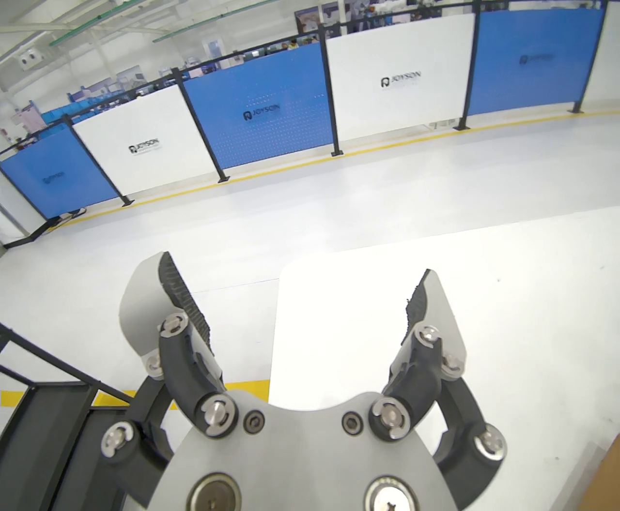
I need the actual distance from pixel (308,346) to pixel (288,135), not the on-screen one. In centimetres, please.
263.8 centimetres
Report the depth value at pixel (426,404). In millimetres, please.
67 millimetres
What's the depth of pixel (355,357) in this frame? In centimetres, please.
33.1 centimetres
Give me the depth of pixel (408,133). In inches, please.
101.8 inches
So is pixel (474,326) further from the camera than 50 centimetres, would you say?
no
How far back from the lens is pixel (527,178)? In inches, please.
65.6 inches
